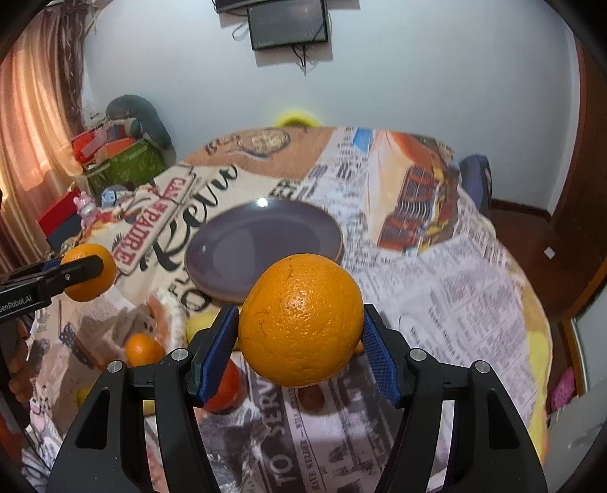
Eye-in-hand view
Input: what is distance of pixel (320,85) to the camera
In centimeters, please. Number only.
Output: 102.5
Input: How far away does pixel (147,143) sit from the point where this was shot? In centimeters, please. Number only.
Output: 124.9
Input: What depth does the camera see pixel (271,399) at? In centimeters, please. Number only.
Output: 16.1
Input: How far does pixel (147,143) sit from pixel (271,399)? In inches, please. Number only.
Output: 67.2
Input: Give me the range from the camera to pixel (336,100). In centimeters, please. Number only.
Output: 107.0
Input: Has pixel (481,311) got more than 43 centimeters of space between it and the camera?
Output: no
